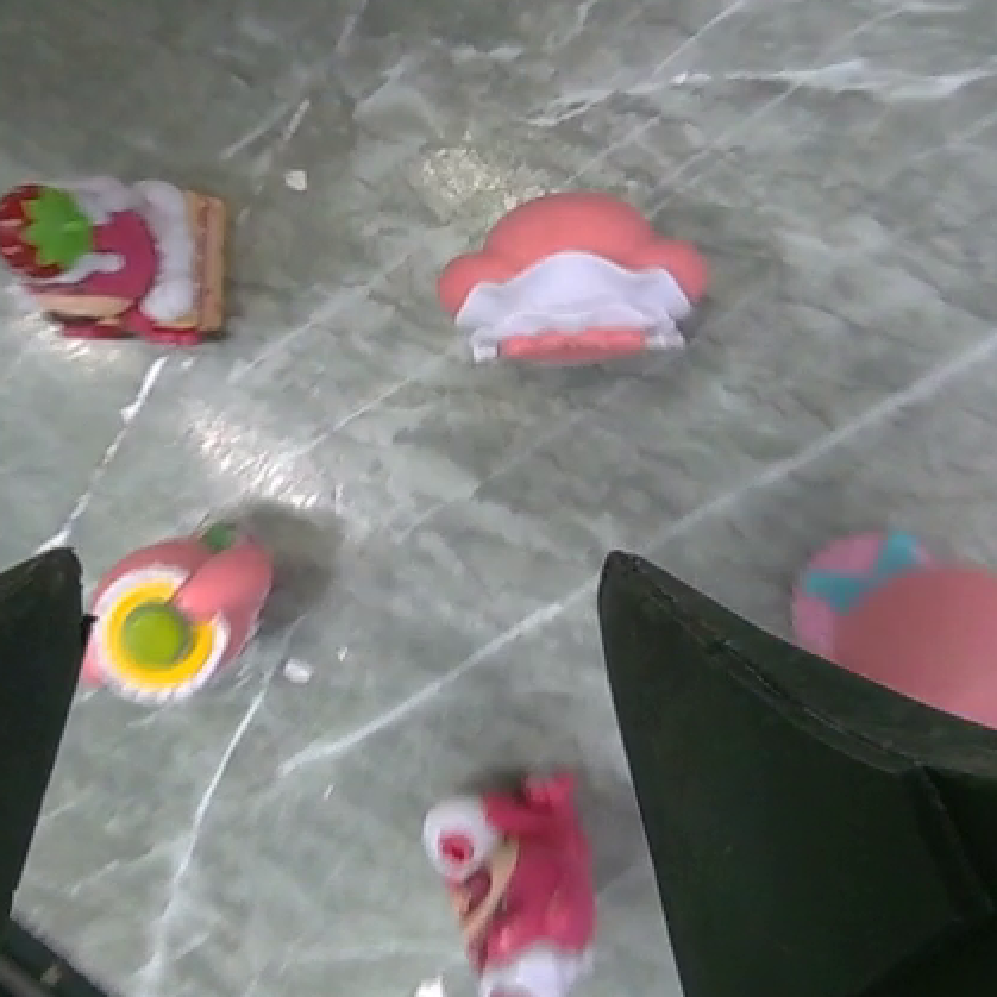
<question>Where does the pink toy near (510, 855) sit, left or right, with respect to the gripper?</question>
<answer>Right.</answer>
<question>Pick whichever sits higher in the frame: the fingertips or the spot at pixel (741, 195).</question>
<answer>The spot at pixel (741, 195).</answer>
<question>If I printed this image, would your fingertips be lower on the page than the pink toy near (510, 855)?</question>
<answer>No.</answer>
